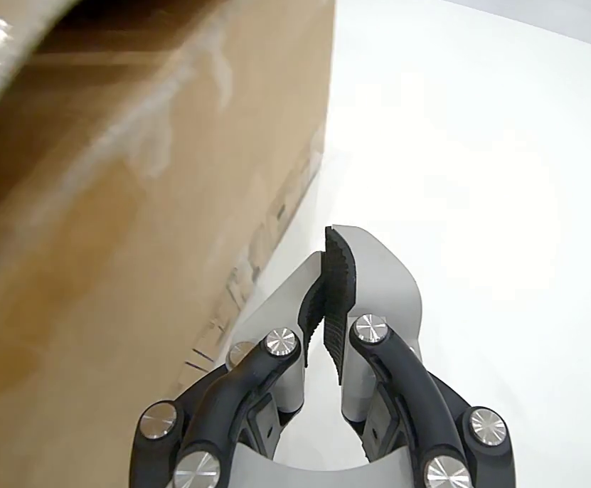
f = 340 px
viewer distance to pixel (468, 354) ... 20.0 centimeters.
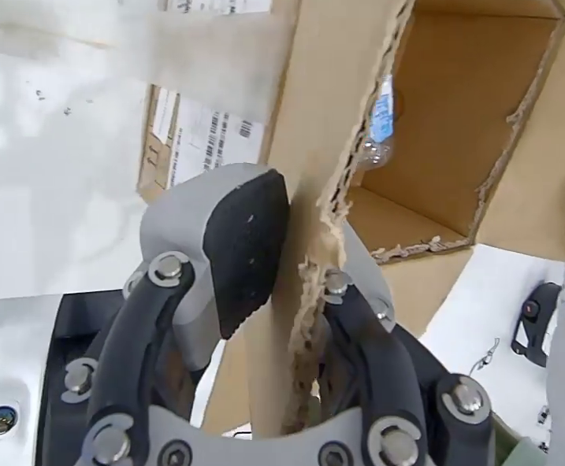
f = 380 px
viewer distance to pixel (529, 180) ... 36.5 centimeters.
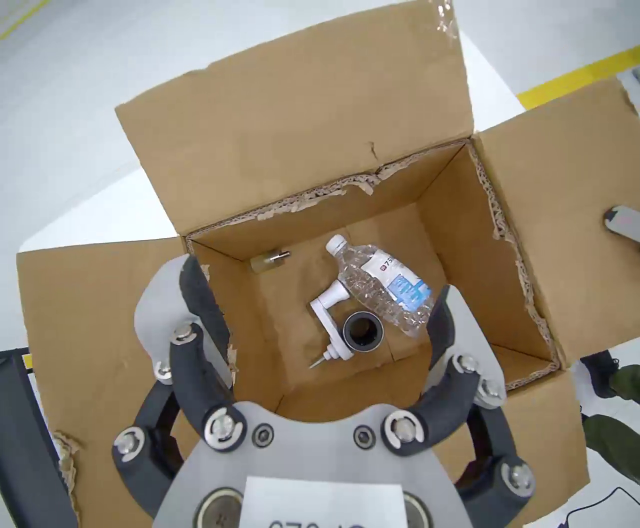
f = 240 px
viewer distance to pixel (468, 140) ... 22.4 centimeters.
